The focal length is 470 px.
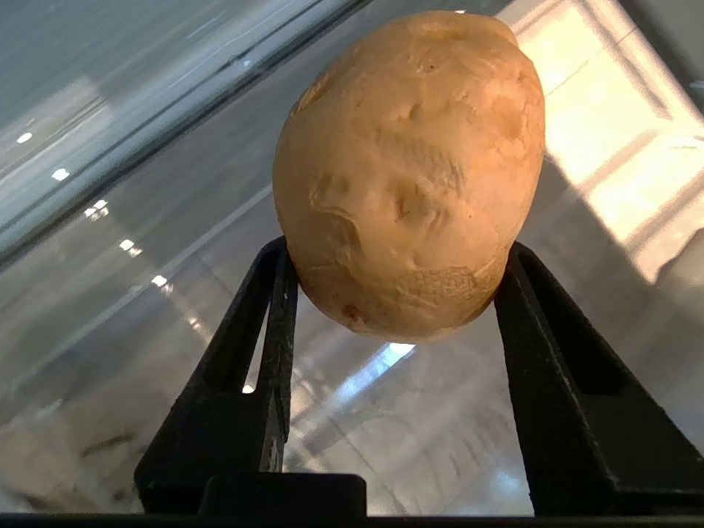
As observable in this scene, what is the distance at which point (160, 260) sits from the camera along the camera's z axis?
10.96 inches

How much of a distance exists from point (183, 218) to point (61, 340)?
0.320 ft

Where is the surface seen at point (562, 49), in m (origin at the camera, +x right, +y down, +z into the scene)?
(0.126, -0.129, 0.281)

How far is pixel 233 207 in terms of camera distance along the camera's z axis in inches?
11.22

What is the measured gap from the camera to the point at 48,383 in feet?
0.882

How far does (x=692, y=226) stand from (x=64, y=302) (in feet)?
1.245

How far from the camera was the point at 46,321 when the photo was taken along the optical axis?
26.8 centimetres

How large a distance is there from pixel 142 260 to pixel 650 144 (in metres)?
0.313

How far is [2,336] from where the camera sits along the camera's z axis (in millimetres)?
265

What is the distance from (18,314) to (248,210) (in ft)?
0.463

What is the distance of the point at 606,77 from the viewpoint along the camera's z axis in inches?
11.22

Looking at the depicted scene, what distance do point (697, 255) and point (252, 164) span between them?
0.926 ft

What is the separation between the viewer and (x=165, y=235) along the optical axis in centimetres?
27.9

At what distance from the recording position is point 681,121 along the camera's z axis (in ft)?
0.930

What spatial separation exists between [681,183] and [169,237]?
0.312m

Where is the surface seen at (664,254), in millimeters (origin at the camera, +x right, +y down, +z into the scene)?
(195, -6, 289)

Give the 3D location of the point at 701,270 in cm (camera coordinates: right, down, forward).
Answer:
(21.9, 0.4, 29.1)

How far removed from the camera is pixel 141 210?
10.89 inches
